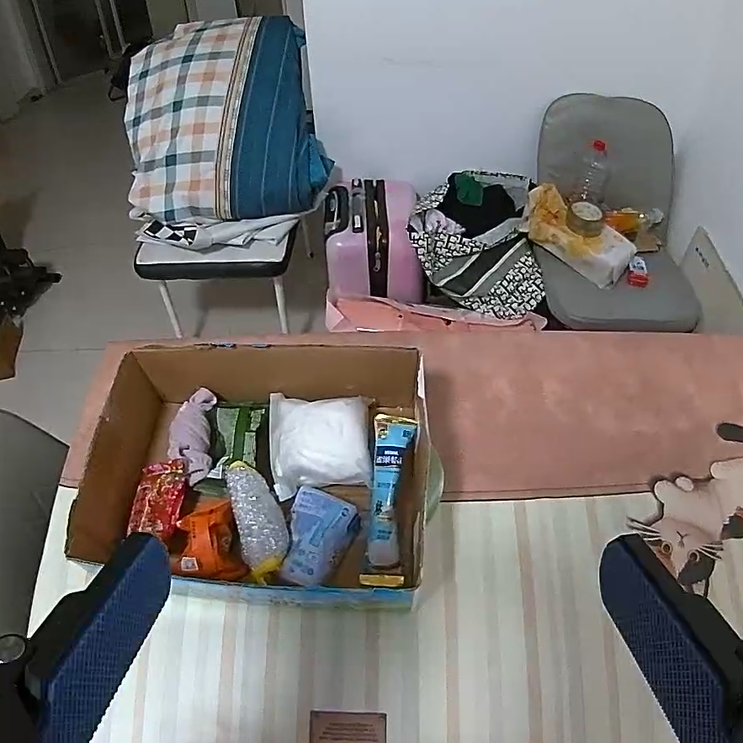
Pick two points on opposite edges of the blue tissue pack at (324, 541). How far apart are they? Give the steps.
Physical size: about 6.1 cm
Edges: (289, 534), (349, 546)
Size in pixels = sqrt((349 - 289)^2 + (546 - 534)^2) = 61 px
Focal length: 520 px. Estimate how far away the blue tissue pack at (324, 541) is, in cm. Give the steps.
Distance = focal length * physical size / size in pixels = 520 * 6.1 / 61 = 52.0 cm
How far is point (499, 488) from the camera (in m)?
0.560
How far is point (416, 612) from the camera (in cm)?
48.4
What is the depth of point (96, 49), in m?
3.212
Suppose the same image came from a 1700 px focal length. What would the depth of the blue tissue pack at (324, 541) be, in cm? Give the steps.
Distance = focal length * physical size / size in pixels = 1700 * 6.1 / 61 = 170.0 cm
